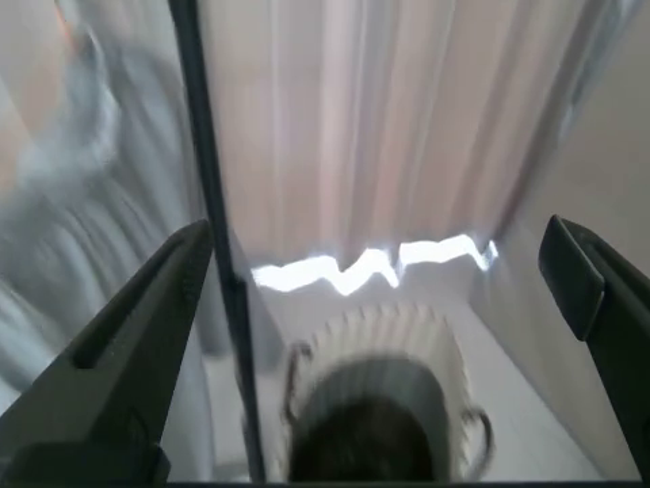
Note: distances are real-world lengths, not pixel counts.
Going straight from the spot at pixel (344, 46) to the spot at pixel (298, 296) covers 0.84 meters.
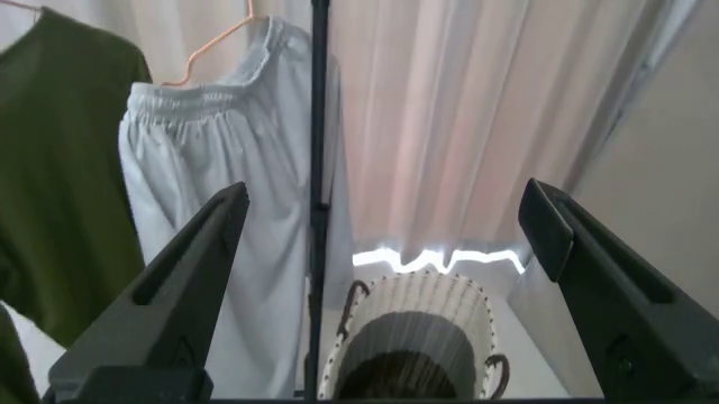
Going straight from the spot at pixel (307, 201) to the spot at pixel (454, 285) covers 0.52 meters.
